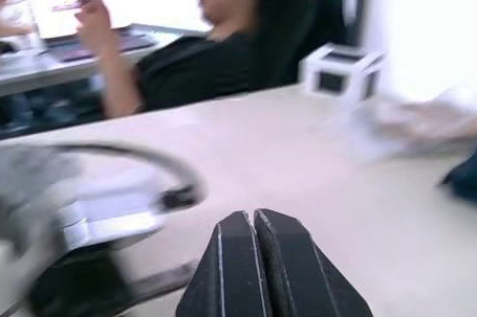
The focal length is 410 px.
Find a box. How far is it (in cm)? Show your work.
Pixel: (344, 73)
Edges: (301, 65), (378, 80)
Apparent span = √((378 − 301)² + (80 − 65)²) = 78 px
Physical span ≈ 14.7 cm
Depth = focal length × physical span ÷ apparent span = 410 × 14.7 ÷ 78 = 77.3 cm
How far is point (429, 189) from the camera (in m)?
0.467
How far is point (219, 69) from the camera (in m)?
0.899
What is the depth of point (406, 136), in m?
0.533
